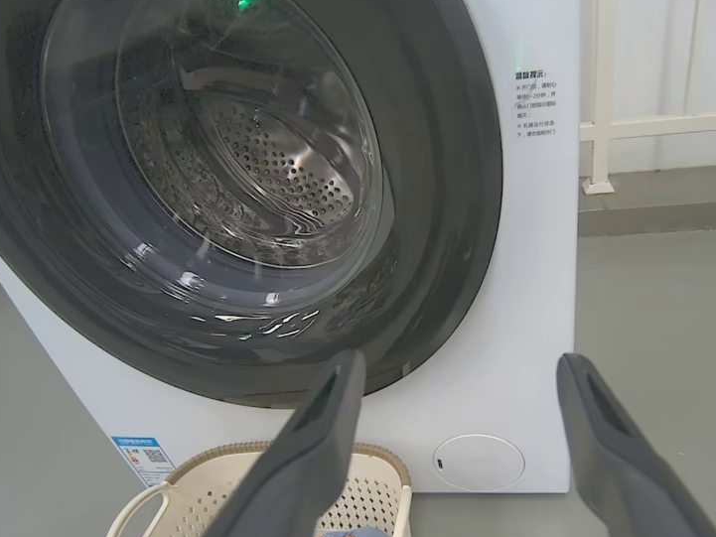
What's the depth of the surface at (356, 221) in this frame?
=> Relative to the camera, the surface at (356, 221) sits at a depth of 0.448 m.
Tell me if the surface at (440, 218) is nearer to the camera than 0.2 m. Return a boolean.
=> False
